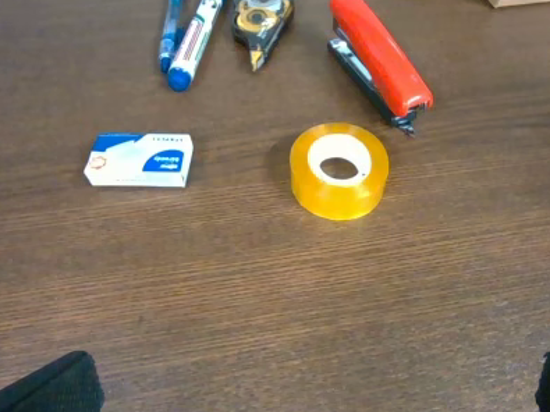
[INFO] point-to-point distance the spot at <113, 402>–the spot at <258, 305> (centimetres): 7
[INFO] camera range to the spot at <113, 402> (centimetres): 20
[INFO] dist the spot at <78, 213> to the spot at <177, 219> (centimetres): 5
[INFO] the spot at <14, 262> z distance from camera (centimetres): 24
